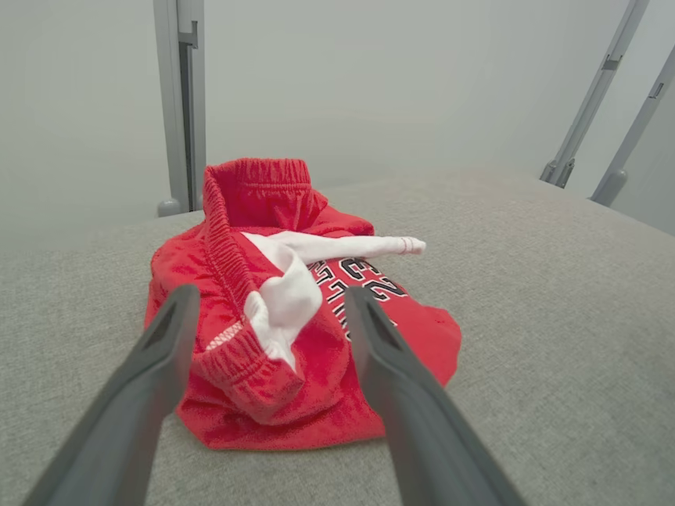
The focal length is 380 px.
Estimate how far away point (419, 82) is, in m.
0.74
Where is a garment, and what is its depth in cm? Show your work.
Pixel: (272, 255)
Edges: (241, 160), (344, 442)
Apparent size = √((344 − 241)² + (442 − 160)²) = 300 px
Physical size ≈ 14.9 cm
Distance from the camera = focal length × physical size / apparent size = 380 × 14.9 / 300 = 18.9 cm
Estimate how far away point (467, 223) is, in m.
0.38
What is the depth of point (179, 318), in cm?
8.9
